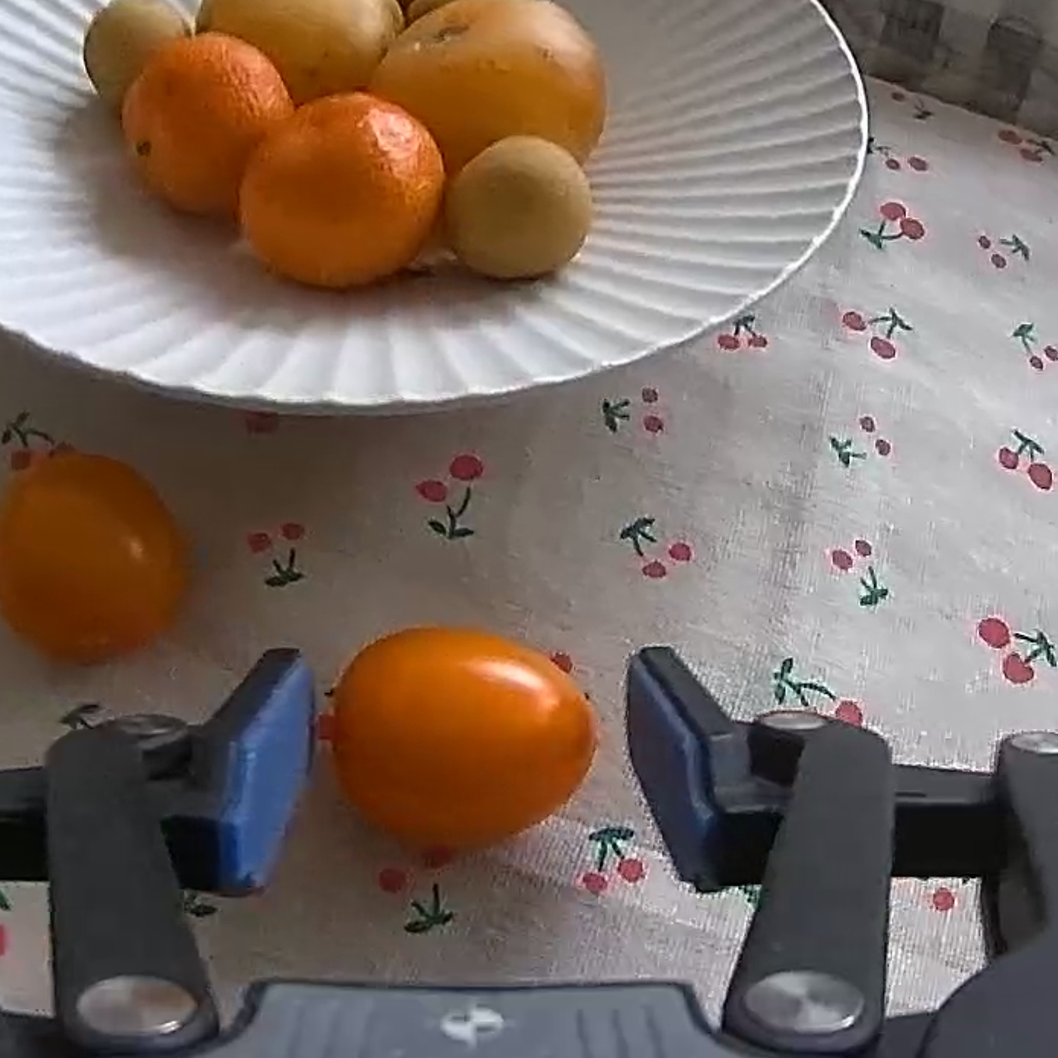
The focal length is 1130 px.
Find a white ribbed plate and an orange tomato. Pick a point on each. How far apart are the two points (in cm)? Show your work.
White ribbed plate: pixel (734, 143), depth: about 22.9 cm
Orange tomato: pixel (463, 734), depth: about 15.1 cm
Gap in the image plane: about 11.5 cm
Depth gap = 22.9 - 15.1 = 7.8 cm
Straight-line distance = sqrt(gap in the image plane^2 + depth gap^2) = sqrt(11.5^2 + 7.8^2) = 13.9 cm
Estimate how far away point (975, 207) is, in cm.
26.3
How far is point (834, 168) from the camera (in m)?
0.209
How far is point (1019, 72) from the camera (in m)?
0.286
